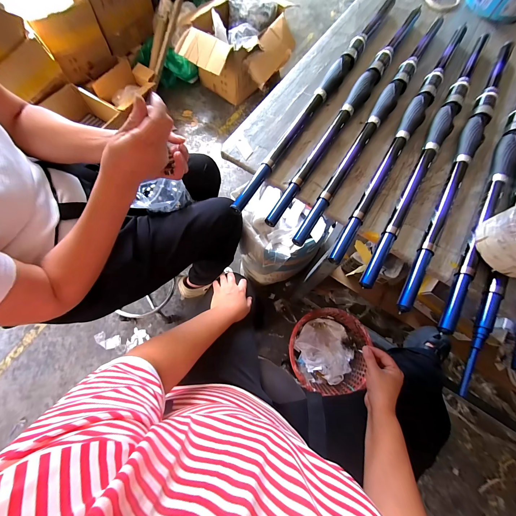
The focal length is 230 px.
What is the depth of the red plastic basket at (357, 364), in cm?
82.8
